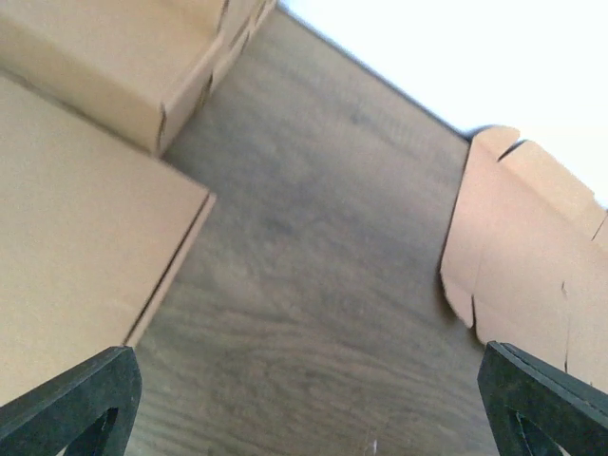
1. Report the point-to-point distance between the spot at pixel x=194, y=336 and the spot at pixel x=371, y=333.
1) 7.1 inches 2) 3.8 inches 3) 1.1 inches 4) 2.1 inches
1)
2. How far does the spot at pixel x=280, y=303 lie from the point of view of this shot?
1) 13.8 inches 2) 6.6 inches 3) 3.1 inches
1)
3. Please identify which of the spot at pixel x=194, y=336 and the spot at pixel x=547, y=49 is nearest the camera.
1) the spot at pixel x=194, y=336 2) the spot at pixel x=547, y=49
1)
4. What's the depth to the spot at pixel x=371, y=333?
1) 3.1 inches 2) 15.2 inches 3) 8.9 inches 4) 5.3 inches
2)
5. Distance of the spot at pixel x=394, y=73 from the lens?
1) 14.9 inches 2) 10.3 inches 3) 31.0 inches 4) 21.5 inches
4)
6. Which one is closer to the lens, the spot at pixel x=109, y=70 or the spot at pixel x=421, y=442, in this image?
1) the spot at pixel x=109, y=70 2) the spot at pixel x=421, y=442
1)
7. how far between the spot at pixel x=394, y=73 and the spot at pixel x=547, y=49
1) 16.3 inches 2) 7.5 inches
2)
